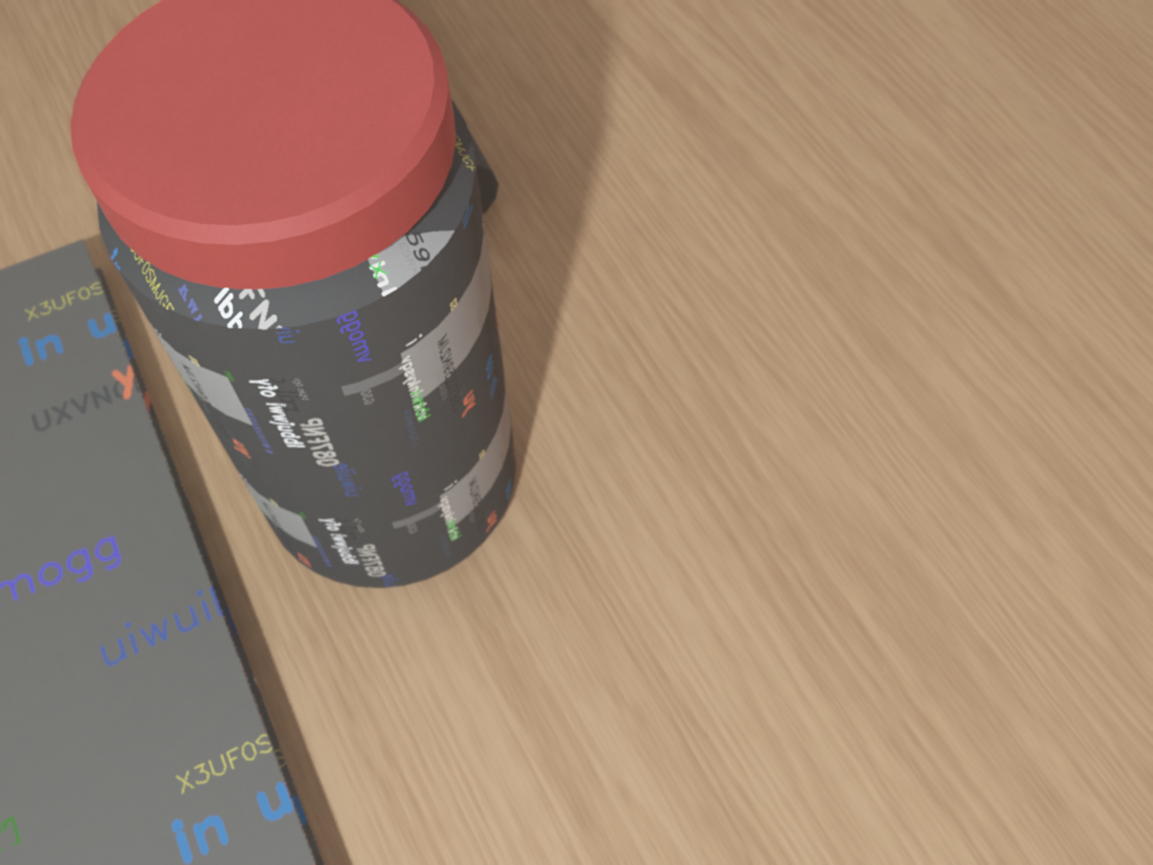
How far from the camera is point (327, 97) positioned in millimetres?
182

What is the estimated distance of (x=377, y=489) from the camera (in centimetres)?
23.7

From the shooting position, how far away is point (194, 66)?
186 millimetres

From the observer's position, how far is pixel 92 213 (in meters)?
0.35

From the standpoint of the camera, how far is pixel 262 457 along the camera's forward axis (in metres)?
0.23

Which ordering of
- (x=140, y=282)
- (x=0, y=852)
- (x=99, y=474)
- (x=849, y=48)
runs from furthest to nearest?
(x=849, y=48) → (x=99, y=474) → (x=0, y=852) → (x=140, y=282)

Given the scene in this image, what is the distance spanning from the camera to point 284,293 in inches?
7.21

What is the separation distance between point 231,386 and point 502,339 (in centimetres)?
12.8

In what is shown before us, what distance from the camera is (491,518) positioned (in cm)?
28.2

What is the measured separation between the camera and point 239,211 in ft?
0.56

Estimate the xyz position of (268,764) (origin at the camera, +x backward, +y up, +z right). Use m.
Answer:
(-0.252, -0.073, -0.067)

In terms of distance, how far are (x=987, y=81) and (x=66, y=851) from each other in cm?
33.7

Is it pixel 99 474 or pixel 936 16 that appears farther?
pixel 936 16

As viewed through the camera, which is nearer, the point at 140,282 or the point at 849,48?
the point at 140,282

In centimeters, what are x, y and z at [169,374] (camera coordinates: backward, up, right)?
(-32.0, 1.6, -11.3)

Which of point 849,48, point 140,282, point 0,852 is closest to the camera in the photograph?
point 140,282

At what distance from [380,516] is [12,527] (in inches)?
4.02

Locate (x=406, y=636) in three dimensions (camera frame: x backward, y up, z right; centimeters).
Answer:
(-28.1, -5.0, -4.1)

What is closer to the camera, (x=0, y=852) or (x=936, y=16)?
(x=0, y=852)

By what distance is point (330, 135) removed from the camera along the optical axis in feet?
0.58

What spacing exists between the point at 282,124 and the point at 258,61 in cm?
1.5

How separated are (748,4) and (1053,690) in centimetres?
24.3

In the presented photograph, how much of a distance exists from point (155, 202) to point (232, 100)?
2.2 cm
